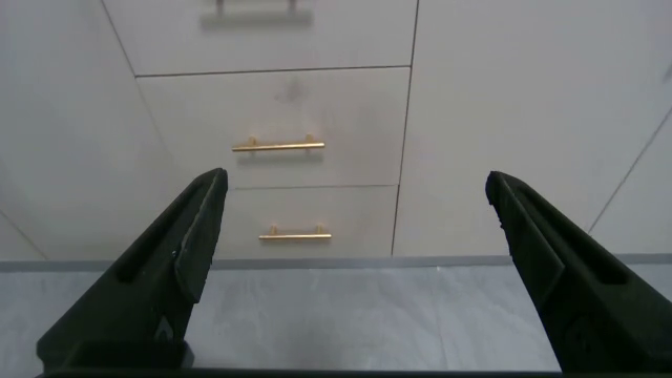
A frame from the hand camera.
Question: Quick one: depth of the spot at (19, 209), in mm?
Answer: Somewhere near 740mm.

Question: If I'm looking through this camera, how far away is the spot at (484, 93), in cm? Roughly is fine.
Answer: That's 53cm.

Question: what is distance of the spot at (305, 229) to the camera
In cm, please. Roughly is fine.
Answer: It's about 77cm away.

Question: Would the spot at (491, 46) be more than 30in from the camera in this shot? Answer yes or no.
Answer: no

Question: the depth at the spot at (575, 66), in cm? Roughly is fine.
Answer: About 50cm.

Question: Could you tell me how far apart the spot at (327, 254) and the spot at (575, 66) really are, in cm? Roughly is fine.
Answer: I get 59cm.

